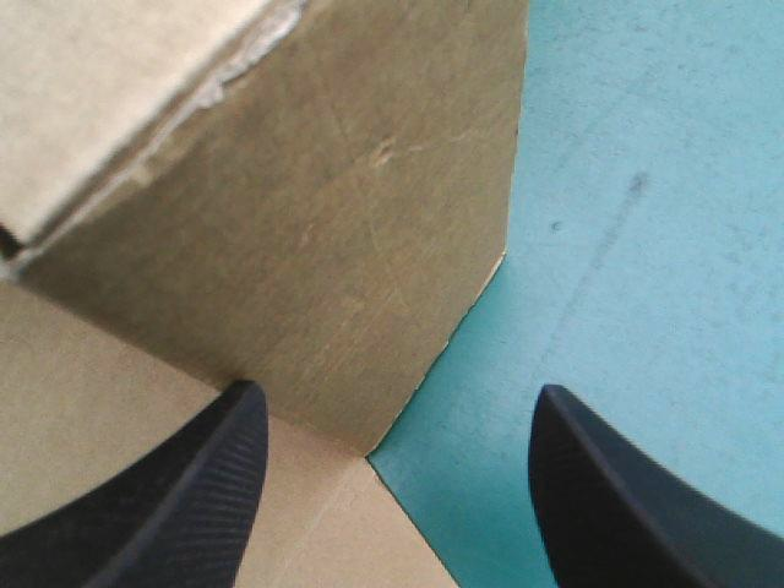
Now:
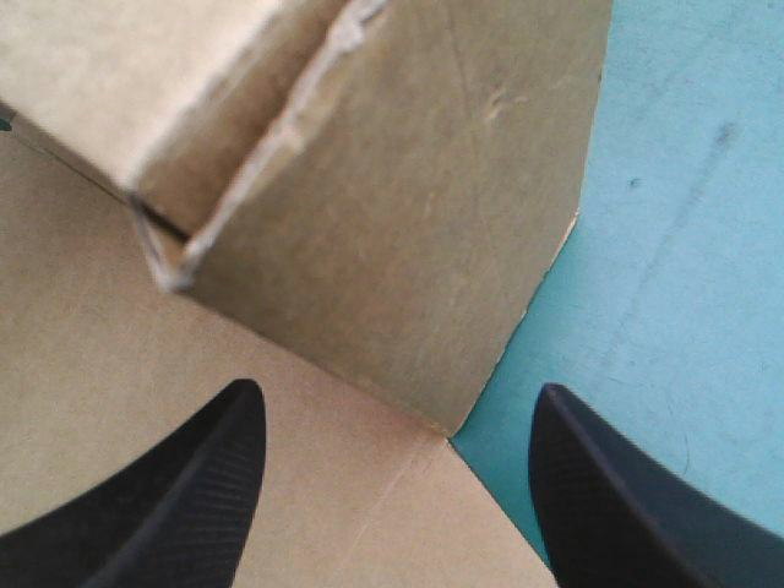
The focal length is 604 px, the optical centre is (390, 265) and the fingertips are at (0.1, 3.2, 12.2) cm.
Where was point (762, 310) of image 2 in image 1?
[670, 349]
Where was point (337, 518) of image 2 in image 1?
[262, 552]
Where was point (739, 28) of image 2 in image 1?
[652, 86]
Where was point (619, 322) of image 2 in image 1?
[540, 358]
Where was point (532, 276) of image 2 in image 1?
[451, 309]
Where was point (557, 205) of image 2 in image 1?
[476, 244]
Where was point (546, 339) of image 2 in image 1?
[472, 373]
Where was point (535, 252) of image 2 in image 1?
[453, 286]
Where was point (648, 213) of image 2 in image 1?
[568, 255]
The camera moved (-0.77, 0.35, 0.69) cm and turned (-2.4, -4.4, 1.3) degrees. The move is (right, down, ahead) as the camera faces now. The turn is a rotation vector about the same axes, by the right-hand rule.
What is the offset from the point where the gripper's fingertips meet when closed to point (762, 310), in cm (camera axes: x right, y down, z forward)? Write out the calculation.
In image 1: (670, 349)
Lens distortion: small
With the camera's turn undone = (670, 349) rotated by (2.4, 4.4, -1.3) degrees = (729, 319)
Parallax in x = 729 − 762 = -33 px
Pixels from centre = 729 − 390 = 339 px
Depth = (focal length × move right − pixels from centre × move ahead) / parallax = (604 × (-0.77) − 339 × 0.69) / (-33) = (-465.08 − 233.91) / (-33) = -698.99 / (-33) = 21.2 cm
Right of the camera ≈ 12.9 cm
Down from the camera ≈ 1.6 cm
Offset = (right, down, depth) − fingertips = (12.9, 1.6, 21.2) − (0.1, 3.2, 12.2) = (12.8, -1.6, 9.0) cm
Between the fingers? no
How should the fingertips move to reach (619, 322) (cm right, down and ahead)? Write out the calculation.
In image 1: (540, 358)
Lens distortion: small
With the camera's turn undone = (540, 358) rotated by (2.4, 4.4, -1.3) degrees = (591, 330)
Parallax in x = 591 − 619 = -28 px
Pixels from centre = 591 − 390 = 201 px
Depth = (focal length × move right − pixels from centre × move ahead) / parallax = (604 × (-0.77) − 201 × 0.69) / (-28) = (-465.08 − 138.69) / (-28) = -603.77 / (-28) = 21.6 cm
Right of the camera = (x − centre x) × depth / focal length = (619 − 390) × 21.6 / 604 = 8.2 cm
Down from the camera = (y − centre y) × depth / focal length = (322 − 265) × 21.6 / 604 = 2.0 cm
Offset = (right, down, depth) − fingertips = (8.2, 2.0, 21.6) − (0.1, 3.2, 12.2) = (8.1, -1.2, 9.4) cm
Between the fingers? no
